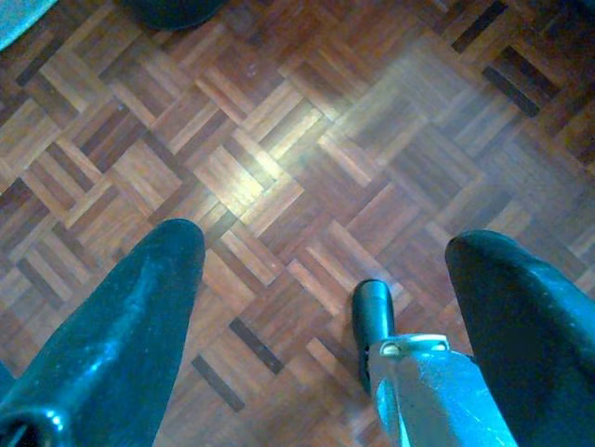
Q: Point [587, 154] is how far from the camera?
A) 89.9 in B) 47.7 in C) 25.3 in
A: C) 25.3 in
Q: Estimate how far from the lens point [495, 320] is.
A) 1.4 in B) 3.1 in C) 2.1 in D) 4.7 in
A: B) 3.1 in
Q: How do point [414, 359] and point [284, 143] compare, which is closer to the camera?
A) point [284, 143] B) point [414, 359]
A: B) point [414, 359]
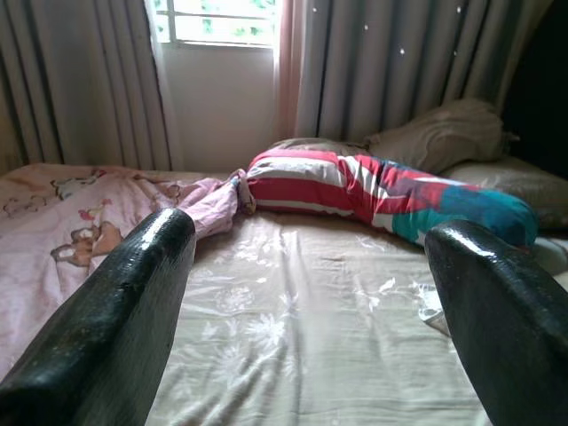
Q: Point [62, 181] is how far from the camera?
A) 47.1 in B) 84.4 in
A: A) 47.1 in
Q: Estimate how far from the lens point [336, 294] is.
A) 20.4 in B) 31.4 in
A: B) 31.4 in
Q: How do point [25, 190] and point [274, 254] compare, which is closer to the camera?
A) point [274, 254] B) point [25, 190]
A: A) point [274, 254]
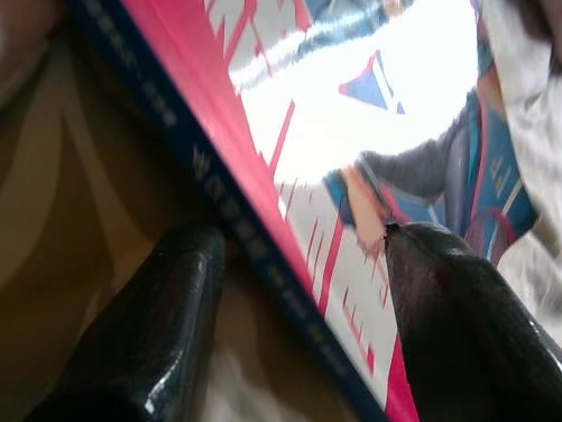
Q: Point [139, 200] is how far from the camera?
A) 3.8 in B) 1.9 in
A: A) 3.8 in
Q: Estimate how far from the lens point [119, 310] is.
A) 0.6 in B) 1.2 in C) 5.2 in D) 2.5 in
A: D) 2.5 in
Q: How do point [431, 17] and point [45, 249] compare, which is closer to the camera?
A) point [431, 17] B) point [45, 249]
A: B) point [45, 249]
